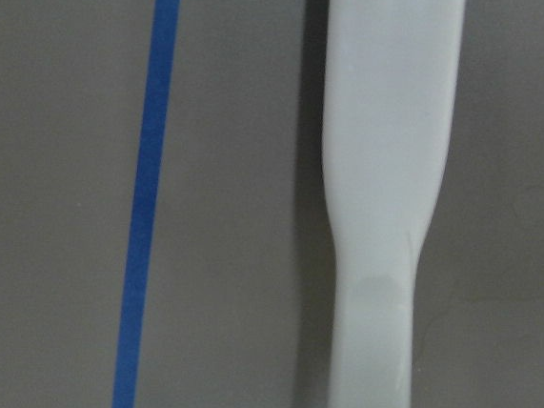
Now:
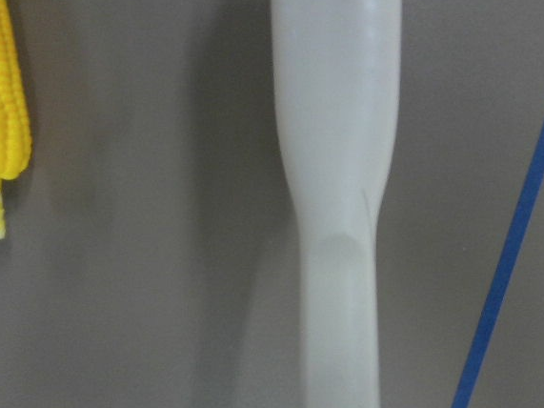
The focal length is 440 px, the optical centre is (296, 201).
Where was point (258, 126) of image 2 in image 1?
out of view
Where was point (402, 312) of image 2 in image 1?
[16, 297]
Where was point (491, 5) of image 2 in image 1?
out of view
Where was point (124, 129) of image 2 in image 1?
out of view
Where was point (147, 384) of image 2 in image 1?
out of view
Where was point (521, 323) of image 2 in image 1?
[184, 300]
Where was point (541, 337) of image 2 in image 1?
[217, 319]
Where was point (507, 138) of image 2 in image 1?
[103, 43]
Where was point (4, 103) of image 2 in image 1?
out of view
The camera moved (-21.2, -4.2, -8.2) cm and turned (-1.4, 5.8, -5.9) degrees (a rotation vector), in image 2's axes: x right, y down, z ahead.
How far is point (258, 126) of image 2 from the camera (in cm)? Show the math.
In image 1: out of view, so can't triangulate
Estimated depth ≈ 24.4 cm
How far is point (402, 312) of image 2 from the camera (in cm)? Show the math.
In image 1: (16, 297)
Lens distortion: small
With the camera's turn undone = (16, 297) rotated by (1.4, -5.8, 5.9) degrees = (-58, 259)
Parallax in x = -58 − 402 = -460 px
Pixels from centre = -58 − 296 = -354 px
Depth = (focal length × move right − pixels from centre × move ahead) / parallax = (440 × (-21.2) − (-354) × (-8.2)) / (-460) = (-9328 − 2902.8) / (-460) = -12230.8 / (-460) = 26.6 cm
